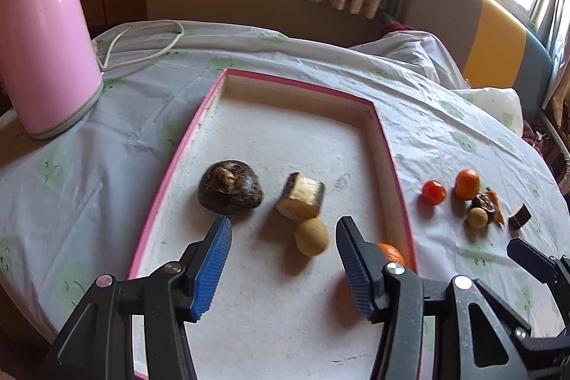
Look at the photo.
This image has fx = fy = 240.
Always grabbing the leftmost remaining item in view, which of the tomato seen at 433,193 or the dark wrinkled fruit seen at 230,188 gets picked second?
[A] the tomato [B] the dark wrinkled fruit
[A] the tomato
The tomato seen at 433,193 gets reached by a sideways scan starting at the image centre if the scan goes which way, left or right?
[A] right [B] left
[A] right
